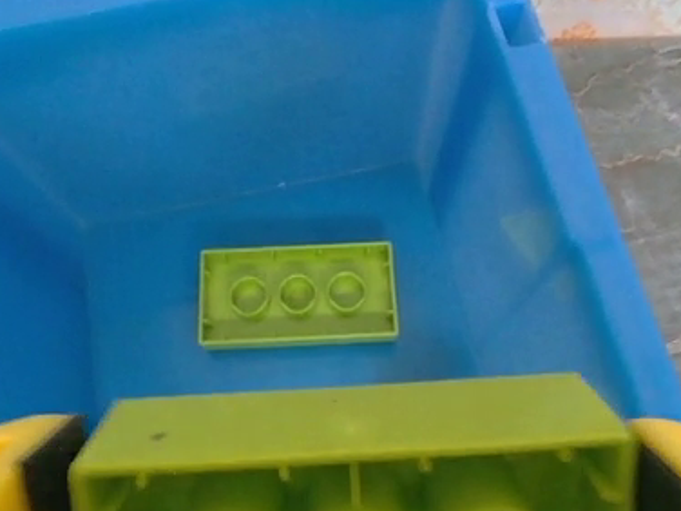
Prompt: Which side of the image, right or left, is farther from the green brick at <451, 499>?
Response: left

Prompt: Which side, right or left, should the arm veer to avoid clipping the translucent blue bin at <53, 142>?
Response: right

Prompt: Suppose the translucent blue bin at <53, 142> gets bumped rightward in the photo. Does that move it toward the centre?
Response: yes

